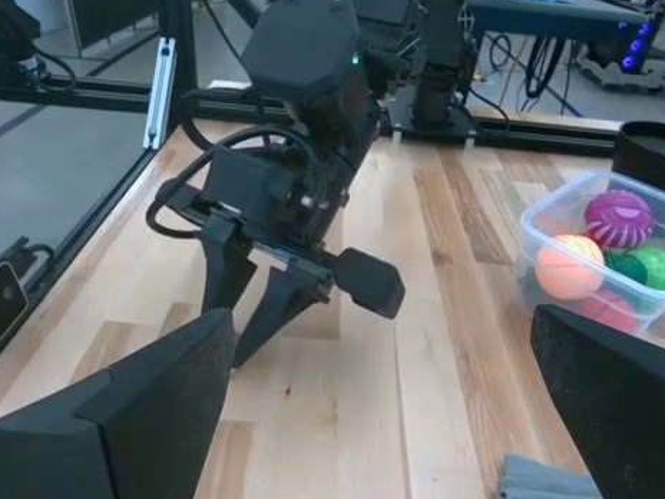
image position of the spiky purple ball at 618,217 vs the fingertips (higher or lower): higher
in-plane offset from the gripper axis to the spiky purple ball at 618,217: 0.234 metres to the right, then 0.067 metres down
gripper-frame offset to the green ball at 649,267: 0.252 metres to the right, then 0.102 metres down, then 0.266 metres forward
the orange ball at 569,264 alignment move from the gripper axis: 0.154 metres to the right, then 0.076 metres down
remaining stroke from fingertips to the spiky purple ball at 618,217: 0.296 metres
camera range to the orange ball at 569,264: 0.334 metres
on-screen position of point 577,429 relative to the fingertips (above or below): below
